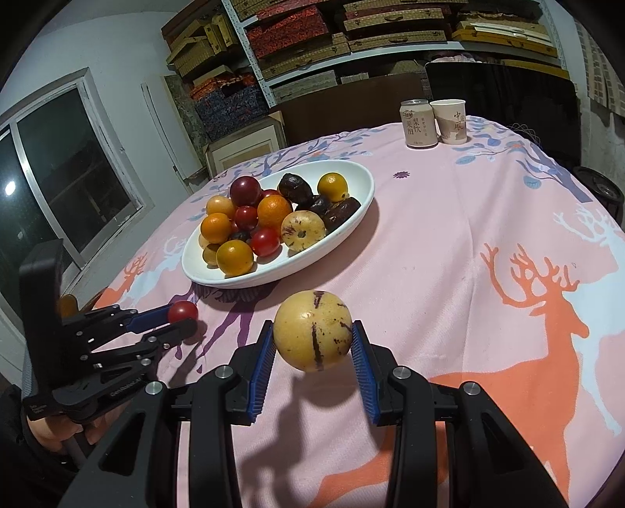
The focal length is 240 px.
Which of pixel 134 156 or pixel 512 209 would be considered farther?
pixel 134 156

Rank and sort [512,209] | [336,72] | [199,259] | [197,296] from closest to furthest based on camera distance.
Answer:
[512,209] → [197,296] → [199,259] → [336,72]

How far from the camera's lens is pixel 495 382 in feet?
0.321

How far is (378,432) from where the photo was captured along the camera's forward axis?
0.332ft

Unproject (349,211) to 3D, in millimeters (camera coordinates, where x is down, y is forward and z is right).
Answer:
(-50, 216, 32)

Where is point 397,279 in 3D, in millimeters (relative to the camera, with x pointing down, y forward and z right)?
(10, 181, 65)

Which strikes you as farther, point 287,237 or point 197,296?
point 197,296

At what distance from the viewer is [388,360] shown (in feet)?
0.282

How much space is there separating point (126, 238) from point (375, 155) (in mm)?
1370

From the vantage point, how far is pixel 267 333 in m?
0.108

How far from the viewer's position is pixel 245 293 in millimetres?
234

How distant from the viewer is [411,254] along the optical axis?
196 millimetres

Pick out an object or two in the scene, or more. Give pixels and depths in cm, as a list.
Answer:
- firmer yellow fruit (311, 330): 10.3 cm

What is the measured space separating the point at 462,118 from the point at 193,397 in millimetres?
507

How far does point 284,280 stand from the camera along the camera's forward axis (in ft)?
0.744

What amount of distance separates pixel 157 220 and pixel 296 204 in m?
1.385

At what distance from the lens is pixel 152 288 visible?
12.06 inches

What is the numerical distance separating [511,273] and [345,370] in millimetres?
149
